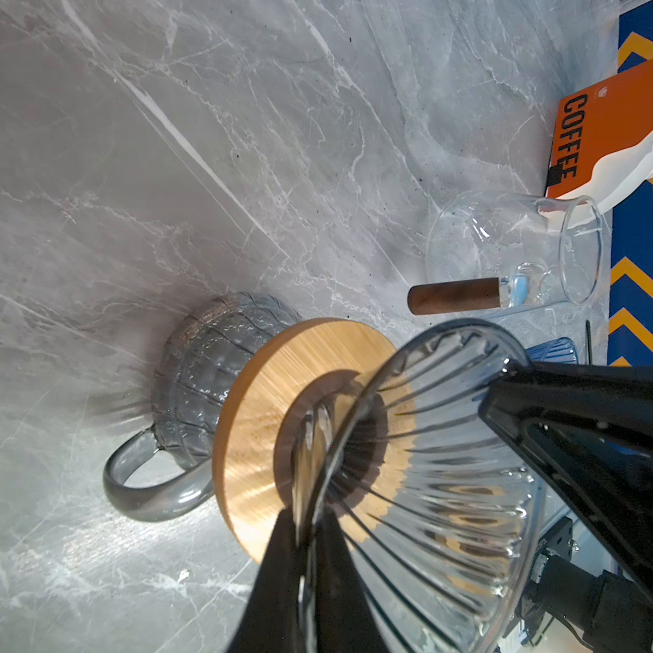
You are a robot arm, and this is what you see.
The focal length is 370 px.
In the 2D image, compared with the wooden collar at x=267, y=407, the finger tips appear lower.
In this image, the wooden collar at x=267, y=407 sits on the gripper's left.
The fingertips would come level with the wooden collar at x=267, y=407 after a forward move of 0.046 m.
